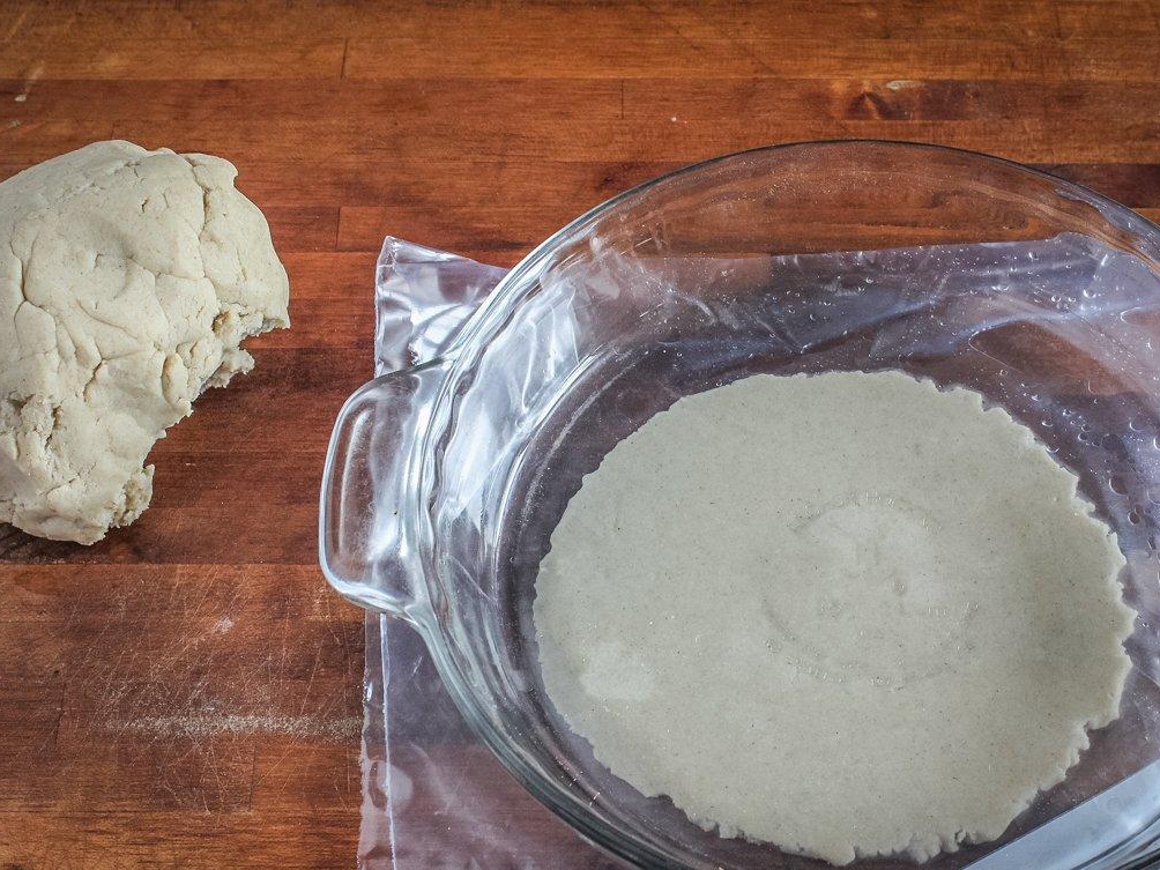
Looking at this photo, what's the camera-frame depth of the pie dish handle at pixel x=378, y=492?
56.1 centimeters
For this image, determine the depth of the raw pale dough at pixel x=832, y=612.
58.6 centimeters
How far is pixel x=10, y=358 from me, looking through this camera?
59.2 centimeters
